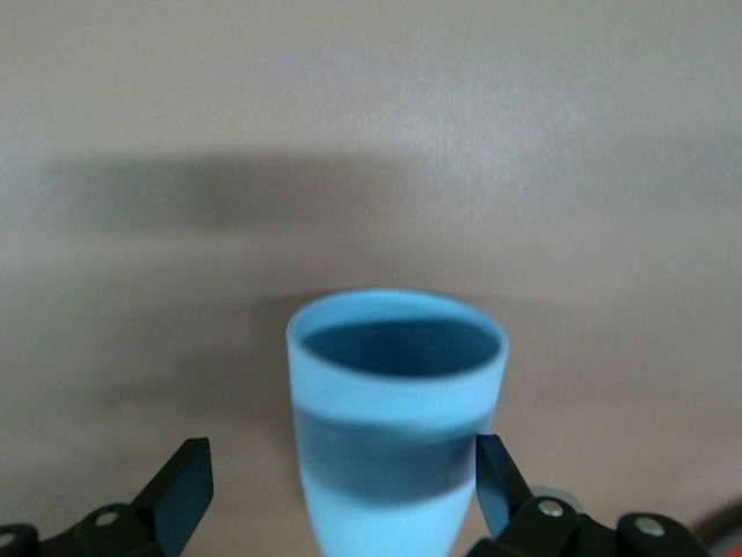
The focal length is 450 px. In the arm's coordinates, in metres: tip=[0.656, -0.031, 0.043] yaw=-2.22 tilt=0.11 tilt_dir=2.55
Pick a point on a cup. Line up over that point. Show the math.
Cup: pixel (390, 435)
Where the gripper would land: (344, 443)
Error right in the image: about 0.016 m
Error up in the image: about 0.016 m
Image right, in the arm's axes = (cos(yaw), sin(yaw)) = (cos(-2.22), sin(-2.22)) = (-0.605, -0.797)
Image up, in the arm's axes = (-sin(yaw), cos(yaw)) = (0.797, -0.605)
Move = error right * image right + error up * image up = 0.016 * (-0.605, -0.797) + 0.016 * (0.797, -0.605) = (0.003, -0.022) m
New position = tip + move = (0.656, -0.031) + (0.003, -0.022) = (0.659, -0.053) m
Distance to move = sqrt(0.003^2 + (-0.022)^2) = 0.022 m
Lined up before moving (within 0.02 m)? 0.022 >= 0.02, so no
